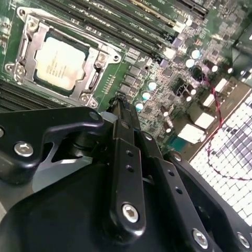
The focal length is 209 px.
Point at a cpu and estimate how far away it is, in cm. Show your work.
Location: (62, 65)
Endpoints: (36, 53), (82, 76)
Size in pixels = sqrt((82 - 36)^2 + (76 - 53)^2) = 51 px
Actual size ≈ 4.9 cm
Distance = focal length * actual size / size in pixels = 209 * 4.9 / 51 = 20.1 cm
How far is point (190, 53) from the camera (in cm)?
20.1
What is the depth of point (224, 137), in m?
0.19
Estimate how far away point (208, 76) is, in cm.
21.2
